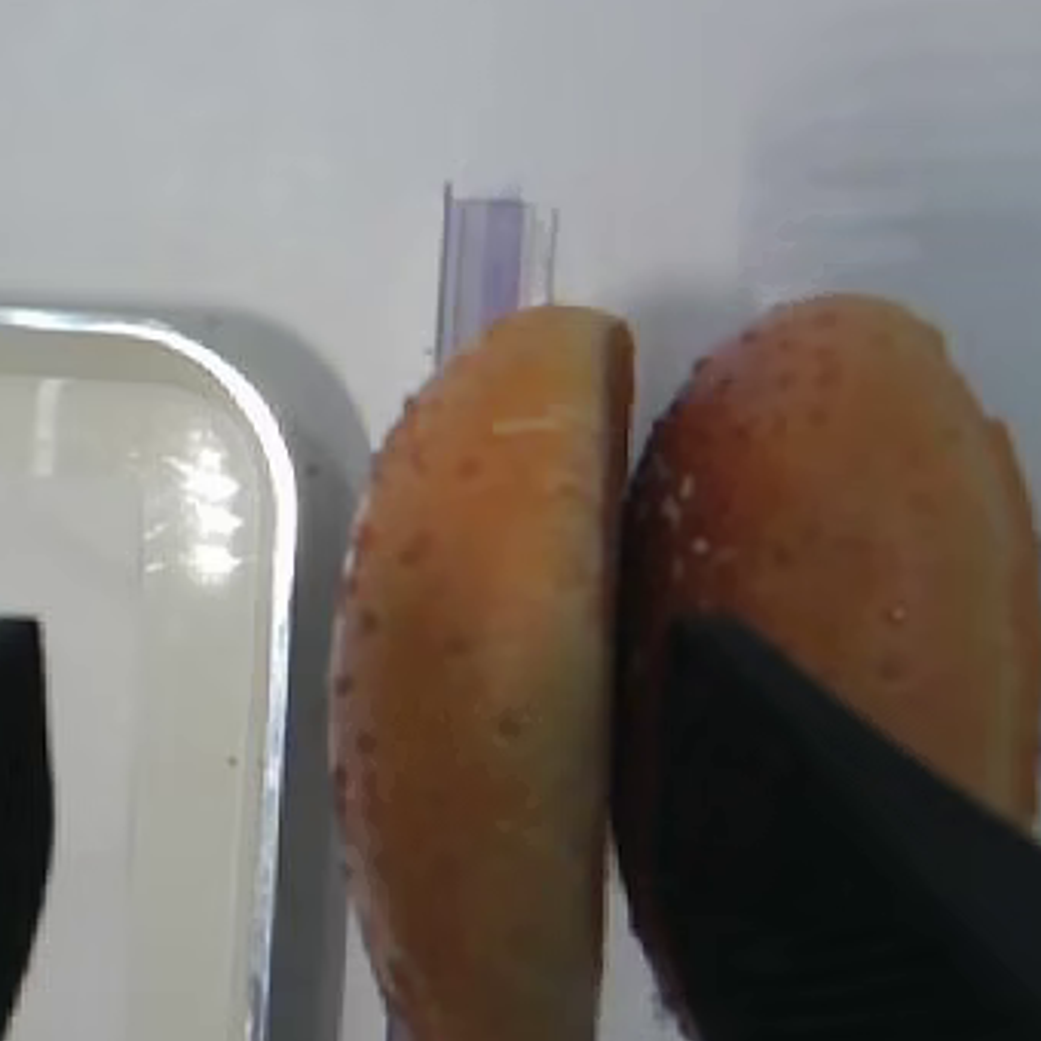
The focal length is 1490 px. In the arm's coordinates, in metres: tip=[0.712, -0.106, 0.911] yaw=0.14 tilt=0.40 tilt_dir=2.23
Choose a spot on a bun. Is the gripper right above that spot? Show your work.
Bun: at (473, 638)
Spot straight below the gripper: (384, 670)
Error right in the picture ~ 0.009 m
Error up in the picture ~ 0.004 m
Picture right, in the arm's axes = (cos(yaw), sin(yaw)) = (cos(0.14), sin(0.14)) = (0.990, 0.140)
Picture up, in the arm's axes = (-sin(yaw), cos(yaw)) = (-0.140, 0.990)
Move = error right * picture right + error up * picture up = 0.009 * (0.990, 0.140) + 0.004 * (-0.140, 0.990) = (0.008, 0.005) m
Target = tip + move = (0.712, -0.106) + (0.008, 0.005) = (0.720, -0.101) m
Length of the move = sqrt(0.008**2 + 0.005**2) = 0.009 m
Lined up (within 0.02 m)? 0.009 < 0.02, so yes
